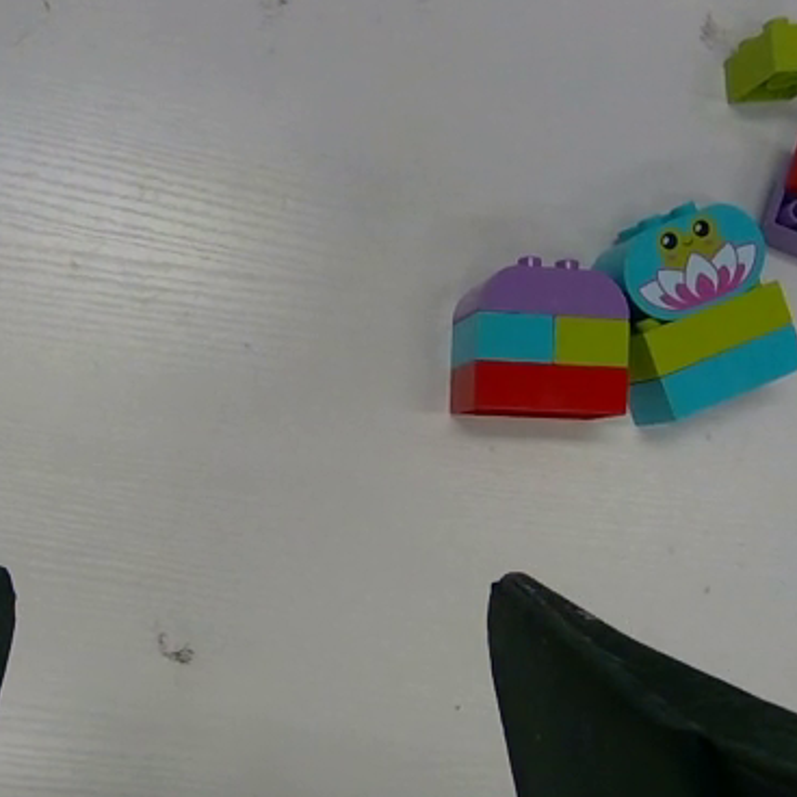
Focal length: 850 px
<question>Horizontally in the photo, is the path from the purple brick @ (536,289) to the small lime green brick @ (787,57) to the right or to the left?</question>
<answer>Right</answer>
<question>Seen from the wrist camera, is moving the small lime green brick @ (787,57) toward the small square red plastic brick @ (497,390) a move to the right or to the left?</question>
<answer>Left</answer>
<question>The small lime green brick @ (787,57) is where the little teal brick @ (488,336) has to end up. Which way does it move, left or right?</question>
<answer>Right</answer>
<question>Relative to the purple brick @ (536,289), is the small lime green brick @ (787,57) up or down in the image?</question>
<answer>Up</answer>
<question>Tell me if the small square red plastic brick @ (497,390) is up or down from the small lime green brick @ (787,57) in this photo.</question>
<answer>Down</answer>
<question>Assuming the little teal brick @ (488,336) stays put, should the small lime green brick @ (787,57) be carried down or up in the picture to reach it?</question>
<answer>Down</answer>
